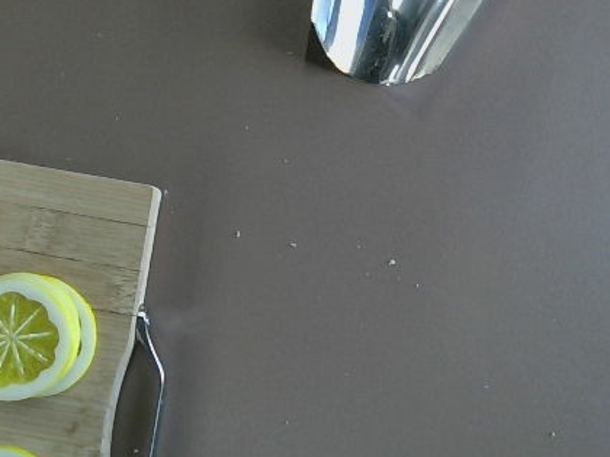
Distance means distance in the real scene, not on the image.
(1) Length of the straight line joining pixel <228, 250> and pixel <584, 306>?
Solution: about 18.5 centimeters
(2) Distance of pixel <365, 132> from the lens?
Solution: about 34.6 centimeters
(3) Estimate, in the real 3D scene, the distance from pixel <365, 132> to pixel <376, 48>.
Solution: about 4.2 centimeters
